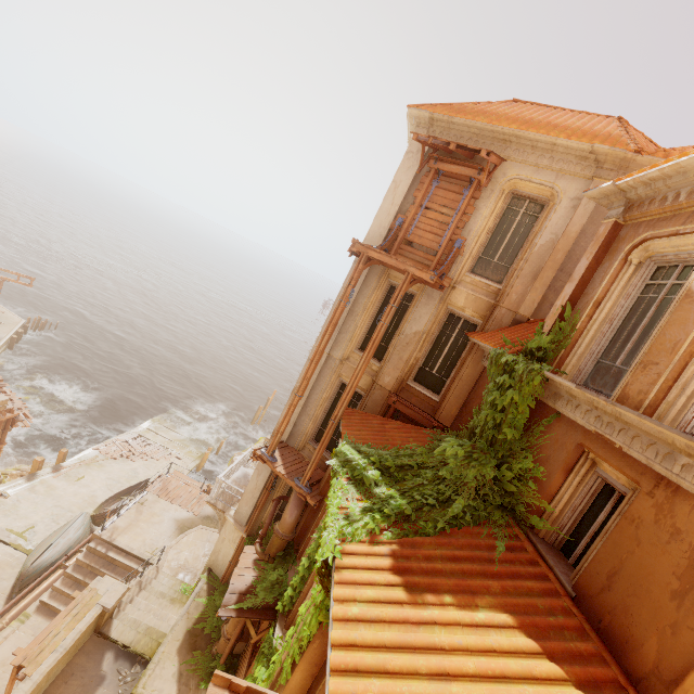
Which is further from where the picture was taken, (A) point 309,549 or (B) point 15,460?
(B) point 15,460

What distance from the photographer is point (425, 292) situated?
1097 cm

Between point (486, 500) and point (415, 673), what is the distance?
3450 millimetres

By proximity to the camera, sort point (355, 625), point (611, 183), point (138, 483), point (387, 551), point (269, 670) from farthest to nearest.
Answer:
point (138, 483), point (611, 183), point (269, 670), point (387, 551), point (355, 625)

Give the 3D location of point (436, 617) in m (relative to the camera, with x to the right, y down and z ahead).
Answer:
(1.11, 3.37, 4.32)

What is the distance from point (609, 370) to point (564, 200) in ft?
18.1

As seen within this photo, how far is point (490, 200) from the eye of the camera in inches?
402

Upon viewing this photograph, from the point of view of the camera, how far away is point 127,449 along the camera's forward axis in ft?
94.3

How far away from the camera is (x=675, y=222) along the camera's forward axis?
579 centimetres

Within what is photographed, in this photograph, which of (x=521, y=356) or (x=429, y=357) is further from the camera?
(x=429, y=357)

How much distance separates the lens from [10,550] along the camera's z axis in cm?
1666

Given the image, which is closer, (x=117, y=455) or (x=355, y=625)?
(x=355, y=625)

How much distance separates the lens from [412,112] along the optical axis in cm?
1095

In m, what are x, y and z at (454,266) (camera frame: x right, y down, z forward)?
(3.30, -2.47, 10.60)

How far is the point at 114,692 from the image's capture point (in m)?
9.66

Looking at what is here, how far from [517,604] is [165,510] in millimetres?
19123

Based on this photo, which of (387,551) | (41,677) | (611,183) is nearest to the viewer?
(387,551)

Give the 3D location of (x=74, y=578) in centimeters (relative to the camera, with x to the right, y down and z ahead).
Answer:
(-1132, 961, 1440)

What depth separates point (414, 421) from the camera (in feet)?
36.3

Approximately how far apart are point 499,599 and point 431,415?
20.7ft

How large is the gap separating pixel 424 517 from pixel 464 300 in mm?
6676

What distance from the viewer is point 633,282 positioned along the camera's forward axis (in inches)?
253

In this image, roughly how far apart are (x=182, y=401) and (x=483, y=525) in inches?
1720
